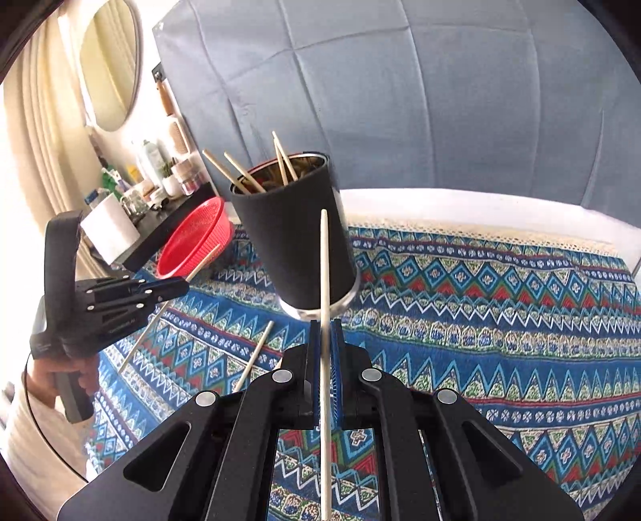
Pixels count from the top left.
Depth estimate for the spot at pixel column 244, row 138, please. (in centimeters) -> 50.3
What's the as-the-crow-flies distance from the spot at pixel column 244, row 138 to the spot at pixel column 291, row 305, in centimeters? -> 42.6
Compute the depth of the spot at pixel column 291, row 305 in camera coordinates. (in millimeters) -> 300
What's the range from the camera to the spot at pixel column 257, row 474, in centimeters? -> 4.0
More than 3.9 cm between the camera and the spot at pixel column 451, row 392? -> yes
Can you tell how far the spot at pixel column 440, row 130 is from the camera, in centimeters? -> 33.5
